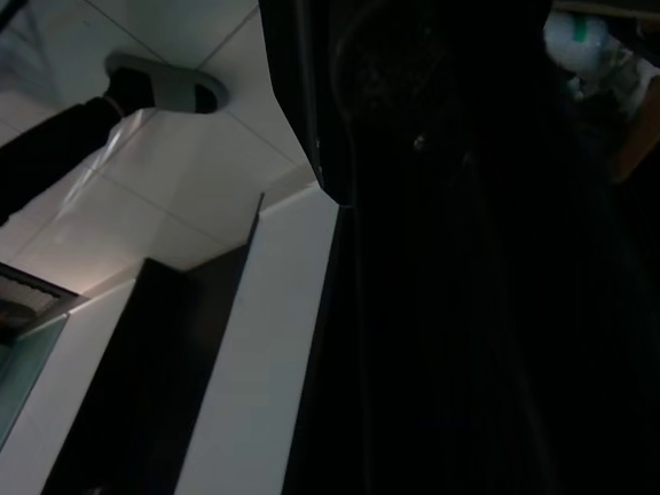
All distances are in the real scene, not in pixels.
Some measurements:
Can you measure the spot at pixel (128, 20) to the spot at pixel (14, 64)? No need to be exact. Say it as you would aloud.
Thirty-five centimetres
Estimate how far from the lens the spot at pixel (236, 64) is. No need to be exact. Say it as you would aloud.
Ninety-three centimetres
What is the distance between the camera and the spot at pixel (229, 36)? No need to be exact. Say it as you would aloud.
Eighty-eight centimetres
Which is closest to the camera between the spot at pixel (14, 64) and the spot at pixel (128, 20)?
The spot at pixel (128, 20)
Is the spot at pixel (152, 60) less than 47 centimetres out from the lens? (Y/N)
N
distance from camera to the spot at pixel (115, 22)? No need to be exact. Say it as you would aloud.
Ninety centimetres
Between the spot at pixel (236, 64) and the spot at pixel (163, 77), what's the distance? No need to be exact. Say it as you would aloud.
Fifteen centimetres
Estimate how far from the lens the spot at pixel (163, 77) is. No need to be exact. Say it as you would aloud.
Ninety-four centimetres
